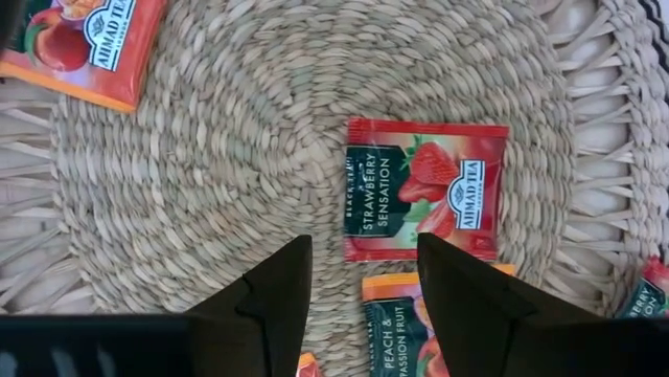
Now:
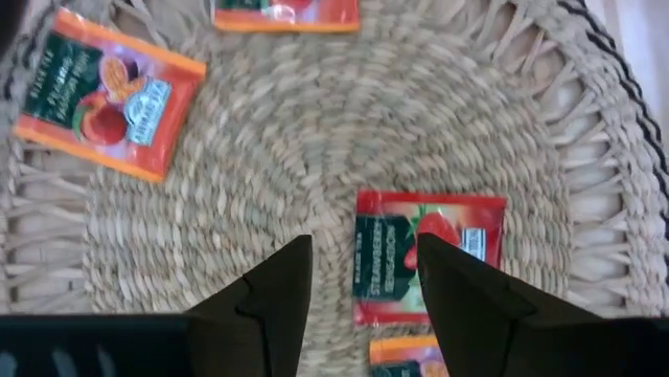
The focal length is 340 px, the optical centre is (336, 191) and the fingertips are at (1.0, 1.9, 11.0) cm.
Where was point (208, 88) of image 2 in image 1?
[180, 4]
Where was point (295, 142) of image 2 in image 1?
[280, 68]
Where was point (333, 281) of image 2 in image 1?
[324, 217]
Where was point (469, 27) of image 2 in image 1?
out of view
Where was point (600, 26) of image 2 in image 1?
out of view
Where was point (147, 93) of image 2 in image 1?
[108, 8]
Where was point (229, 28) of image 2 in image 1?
out of view
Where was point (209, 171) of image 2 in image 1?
[186, 100]
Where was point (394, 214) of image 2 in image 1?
[388, 145]
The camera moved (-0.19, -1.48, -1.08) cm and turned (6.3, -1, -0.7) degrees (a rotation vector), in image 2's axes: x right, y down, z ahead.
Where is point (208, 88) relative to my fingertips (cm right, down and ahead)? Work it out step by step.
Same point in image 1: (180, 4)
Lens distortion: small
Without the rotation = (180, 4) rotated by (-6.3, 1, 0.7) degrees = (197, 50)
Parallax in y = 50 - 88 = -38 px
Pixels from centre = 50 - 191 = -141 px
Depth = (focal length * move down - pixels from centre * move ahead) / parallax = (340 * (-1.48) - (-141) * (-1.08)) / (-38) = (-503.2 - 152.28) / (-38) = -655.48 / (-38) = 17.2 cm
Right of the camera = (x - centre x) * depth / focal length = (208 - 336) * 17.2 / 340 = -6.5 cm
Down from the camera = (y - centre y) * depth / focal length = (88 - 191) * 17.2 / 340 = -5.2 cm
From the fingertips = (right, down, depth) - fingertips = (-6.5, -5.2, 17.2) - (1.0, 1.9, 11.0) = (-7.5, -7.1, 6.2) cm
Would the fingertips close on that exact spot? no
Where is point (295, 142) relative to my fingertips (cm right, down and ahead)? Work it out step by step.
Same point in image 1: (280, 68)
Lens distortion: small
Without the rotation = (280, 68) rotated by (-6.3, 1, 0.7) degrees = (289, 108)
Parallax in y = 108 - 142 = -34 px
Pixels from centre = 108 - 191 = -83 px
Depth = (focal length * move down - pixels from centre * move ahead) / parallax = (340 * (-1.48) - (-83) * (-1.08)) / (-34) = (-503.2 - 89.64) / (-34) = -592.84 / (-34) = 17.4 cm
Right of the camera = (x - centre x) * depth / focal length = (295 - 336) * 17.4 / 340 = -2.1 cm
Down from the camera = (y - centre y) * depth / focal length = (142 - 191) * 17.4 / 340 = -2.5 cm
From the fingertips = (right, down, depth) - fingertips = (-2.1, -2.5, 17.4) - (1.0, 1.9, 11.0) = (-3.1, -4.4, 6.4) cm
Would the fingertips close on that exact spot? no
